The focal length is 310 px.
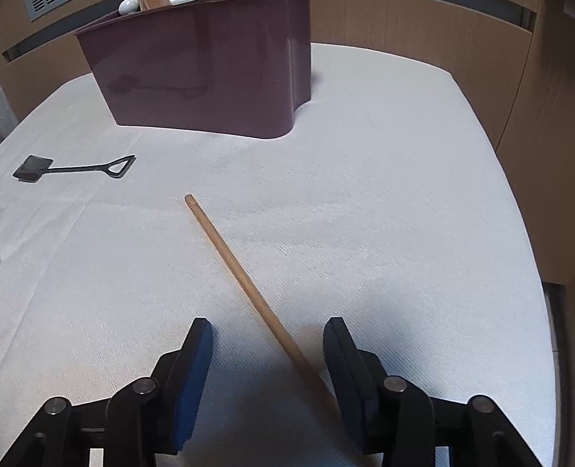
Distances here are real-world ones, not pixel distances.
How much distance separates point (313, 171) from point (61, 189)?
0.20 meters

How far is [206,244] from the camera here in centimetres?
15.5

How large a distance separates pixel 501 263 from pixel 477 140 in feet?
0.39

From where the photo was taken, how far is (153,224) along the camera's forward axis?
0.17 m

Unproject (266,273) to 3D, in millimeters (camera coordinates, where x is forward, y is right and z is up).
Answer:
(143, -10, -18)

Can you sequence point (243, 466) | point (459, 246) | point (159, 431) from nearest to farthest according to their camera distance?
point (159, 431) → point (243, 466) → point (459, 246)

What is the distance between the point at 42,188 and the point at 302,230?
0.22 meters

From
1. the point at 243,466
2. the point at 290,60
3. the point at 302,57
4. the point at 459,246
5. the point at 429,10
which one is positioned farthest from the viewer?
the point at 429,10

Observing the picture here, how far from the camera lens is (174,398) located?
70mm

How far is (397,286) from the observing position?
0.445 ft

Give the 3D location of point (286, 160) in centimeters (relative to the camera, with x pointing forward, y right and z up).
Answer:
(19.4, 0.0, 4.6)

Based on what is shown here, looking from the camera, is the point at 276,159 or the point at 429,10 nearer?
the point at 276,159

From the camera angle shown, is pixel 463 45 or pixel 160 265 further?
pixel 463 45

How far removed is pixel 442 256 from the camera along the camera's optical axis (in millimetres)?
144

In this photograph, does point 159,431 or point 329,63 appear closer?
point 159,431

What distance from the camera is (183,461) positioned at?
0.09 meters

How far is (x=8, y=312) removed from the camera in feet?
0.43

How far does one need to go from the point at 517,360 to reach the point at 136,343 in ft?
0.59

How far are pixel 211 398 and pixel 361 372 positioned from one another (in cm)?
6.3

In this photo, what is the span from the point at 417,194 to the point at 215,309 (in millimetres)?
129

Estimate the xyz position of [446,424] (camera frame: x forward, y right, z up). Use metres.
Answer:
(0.063, 0.044, -0.050)

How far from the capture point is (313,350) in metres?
0.12

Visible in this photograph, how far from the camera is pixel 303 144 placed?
0.670 ft
